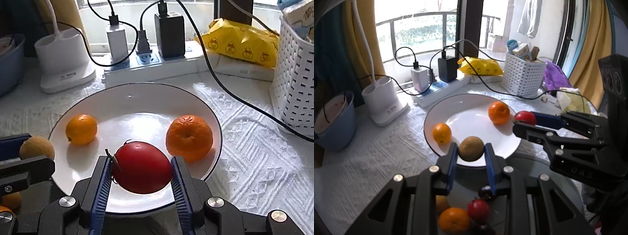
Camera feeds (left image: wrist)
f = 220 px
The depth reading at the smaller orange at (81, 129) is 221mm.
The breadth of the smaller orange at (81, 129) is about 36mm.
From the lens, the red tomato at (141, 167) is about 107mm away.
